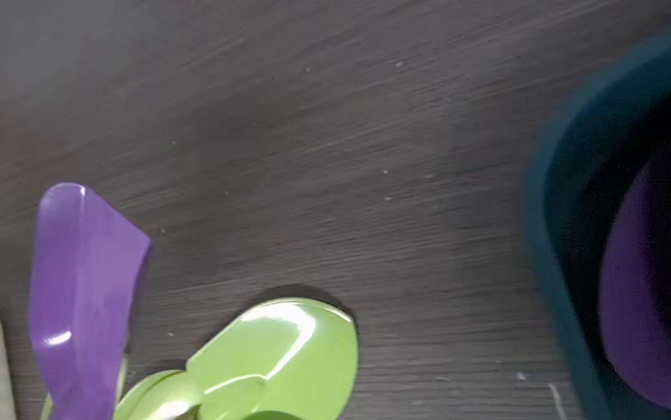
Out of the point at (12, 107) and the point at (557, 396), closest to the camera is the point at (557, 396).
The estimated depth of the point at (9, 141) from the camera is 364 millimeters.
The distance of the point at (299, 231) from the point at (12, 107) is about 352 millimeters.
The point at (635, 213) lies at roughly 185 millimeters from the camera.
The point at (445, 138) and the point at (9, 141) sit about 400 millimeters from each other.
